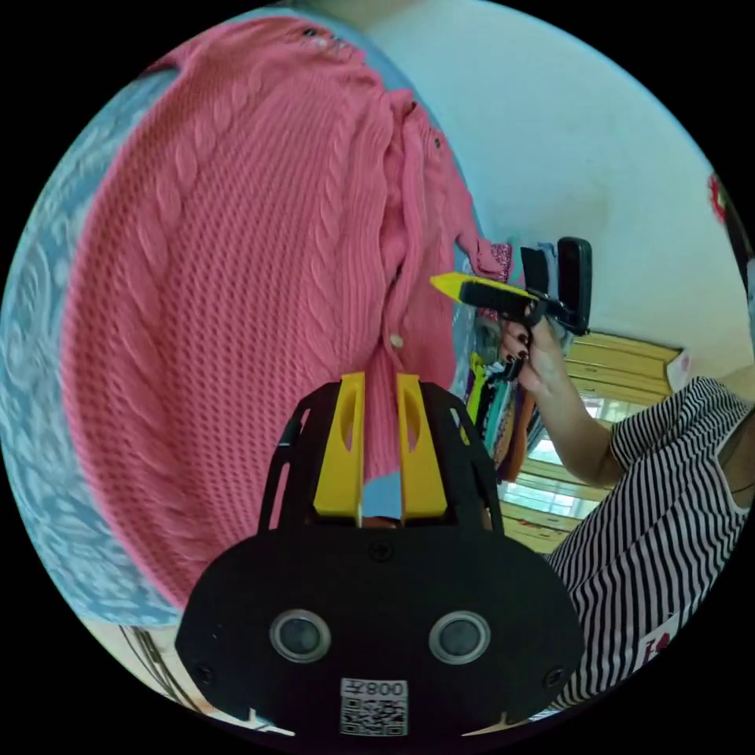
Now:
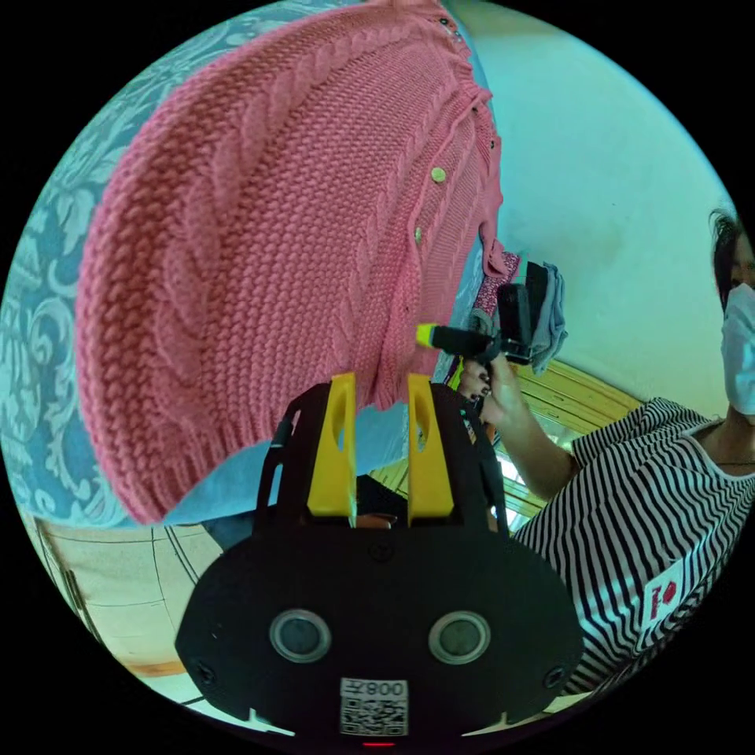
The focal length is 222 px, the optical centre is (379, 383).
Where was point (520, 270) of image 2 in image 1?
[515, 260]
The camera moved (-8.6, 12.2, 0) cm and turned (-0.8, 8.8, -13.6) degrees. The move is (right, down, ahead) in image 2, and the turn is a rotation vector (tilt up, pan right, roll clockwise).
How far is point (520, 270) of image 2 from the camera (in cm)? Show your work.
Same point in image 1: (515, 260)
Lens distortion: too large to triangulate
Estimated depth ≈ 77.0 cm
